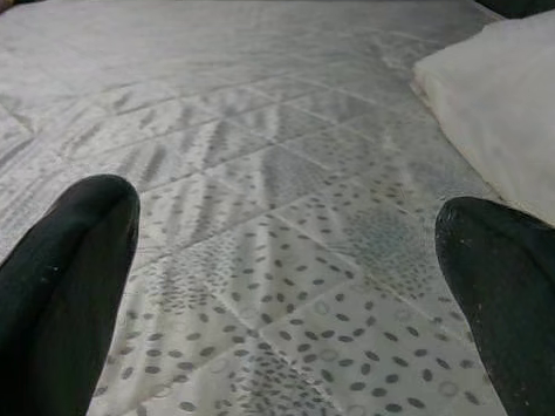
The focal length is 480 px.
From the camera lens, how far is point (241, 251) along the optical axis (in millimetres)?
361

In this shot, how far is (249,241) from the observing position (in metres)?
0.372

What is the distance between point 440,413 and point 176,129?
0.409m

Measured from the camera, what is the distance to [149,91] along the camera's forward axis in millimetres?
659

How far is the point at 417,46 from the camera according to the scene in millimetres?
887

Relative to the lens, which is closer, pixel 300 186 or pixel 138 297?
pixel 138 297

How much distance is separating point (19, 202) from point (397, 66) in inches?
23.91

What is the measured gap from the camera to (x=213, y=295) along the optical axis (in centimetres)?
32.1

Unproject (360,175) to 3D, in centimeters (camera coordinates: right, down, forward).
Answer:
(8.0, -3.2, 47.0)

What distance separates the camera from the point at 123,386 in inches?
10.29

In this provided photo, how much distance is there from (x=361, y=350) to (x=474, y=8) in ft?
3.672

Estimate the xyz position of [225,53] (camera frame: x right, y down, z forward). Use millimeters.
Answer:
(-93, -273, 827)

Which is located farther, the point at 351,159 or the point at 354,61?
the point at 354,61

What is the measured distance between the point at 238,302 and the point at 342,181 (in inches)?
7.37

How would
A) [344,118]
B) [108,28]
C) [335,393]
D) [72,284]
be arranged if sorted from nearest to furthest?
[72,284], [335,393], [344,118], [108,28]

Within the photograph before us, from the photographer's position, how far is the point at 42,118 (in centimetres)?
57.4

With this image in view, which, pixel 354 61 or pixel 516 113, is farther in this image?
pixel 354 61

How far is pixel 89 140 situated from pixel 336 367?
0.384 m

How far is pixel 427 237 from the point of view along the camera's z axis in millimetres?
388

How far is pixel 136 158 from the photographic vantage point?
0.488 metres

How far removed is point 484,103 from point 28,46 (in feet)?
2.647

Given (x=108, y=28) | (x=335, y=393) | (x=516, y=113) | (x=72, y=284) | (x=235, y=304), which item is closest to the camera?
(x=72, y=284)

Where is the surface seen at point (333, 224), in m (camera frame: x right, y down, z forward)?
(0.045, 0.013, 0.394)
